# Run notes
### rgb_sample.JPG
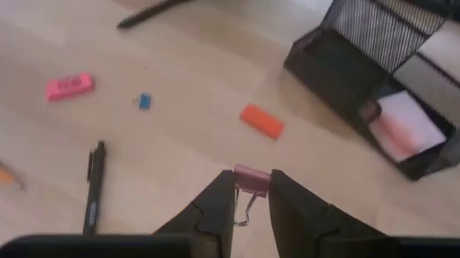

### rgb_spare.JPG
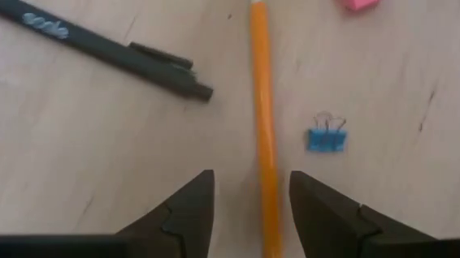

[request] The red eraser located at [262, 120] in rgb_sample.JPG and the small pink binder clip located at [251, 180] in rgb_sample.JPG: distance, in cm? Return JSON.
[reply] {"estimate_cm": 20.6}
